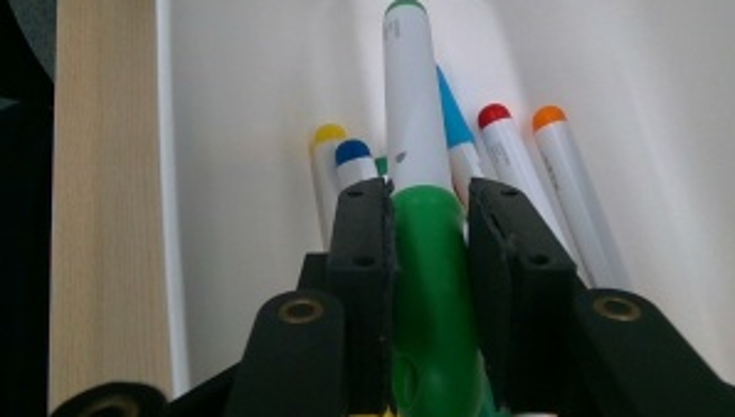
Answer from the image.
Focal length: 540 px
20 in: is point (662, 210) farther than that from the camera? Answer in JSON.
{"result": false}
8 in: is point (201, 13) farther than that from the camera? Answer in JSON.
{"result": false}
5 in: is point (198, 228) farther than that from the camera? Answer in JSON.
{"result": false}
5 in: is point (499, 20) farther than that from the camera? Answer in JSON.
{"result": true}
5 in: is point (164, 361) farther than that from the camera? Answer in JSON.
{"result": true}
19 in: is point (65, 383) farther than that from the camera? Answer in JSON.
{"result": false}
